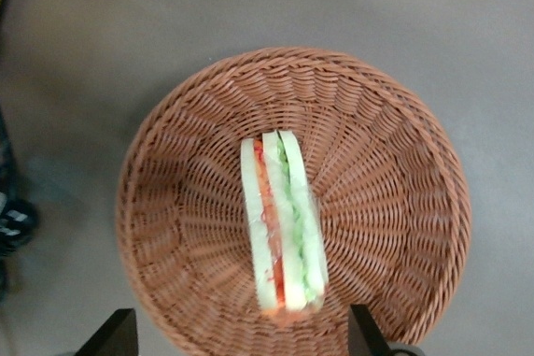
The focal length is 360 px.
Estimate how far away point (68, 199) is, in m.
0.36
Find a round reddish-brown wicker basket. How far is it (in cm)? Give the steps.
Location: (405, 202)
Edges: (141, 300), (443, 131)
Size in pixels = √((443 - 141)² + (300 - 131)²) = 346 px
Actual size ≈ 28.9 cm
Distance from the camera = focal length · actual size / size in pixels = 360 · 28.9 / 346 = 30.1 cm
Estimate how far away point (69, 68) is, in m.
0.34
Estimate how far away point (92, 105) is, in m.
0.34
